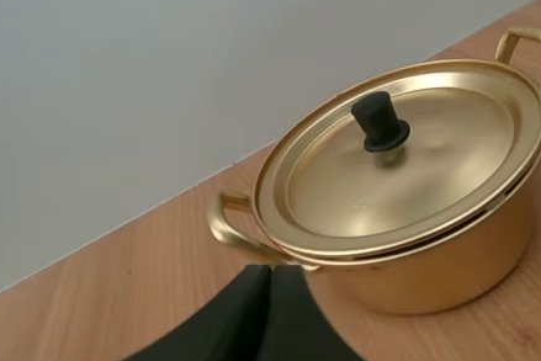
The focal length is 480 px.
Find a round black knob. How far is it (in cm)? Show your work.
Location: (386, 132)
Opposite edges: (370, 94), (391, 148)
Size in pixels = sqrt((391 - 370)^2 + (148 - 94)^2) = 58 px
Real size: about 3.1 cm
Distance from the camera = focal length * real size / size in pixels = 480 * 3.1 / 58 = 25.7 cm
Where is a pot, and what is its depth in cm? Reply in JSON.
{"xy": [394, 194], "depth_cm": 23.5}
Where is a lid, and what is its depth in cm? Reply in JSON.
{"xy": [410, 153], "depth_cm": 25.2}
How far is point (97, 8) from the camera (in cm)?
40.0
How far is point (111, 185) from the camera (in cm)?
47.2
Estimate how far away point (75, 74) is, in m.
0.418
